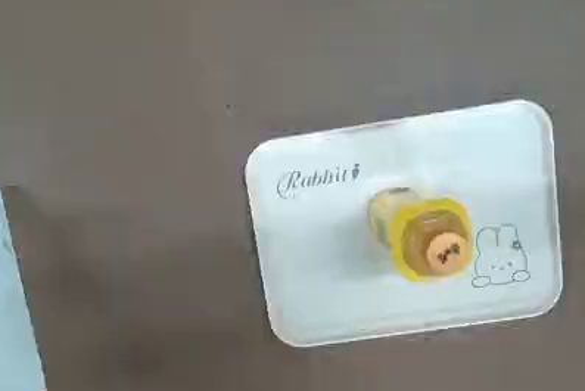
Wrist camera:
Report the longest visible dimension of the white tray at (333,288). Roughly 309 mm.
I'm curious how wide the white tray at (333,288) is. Looks like 220 mm.
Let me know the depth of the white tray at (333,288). 608 mm.
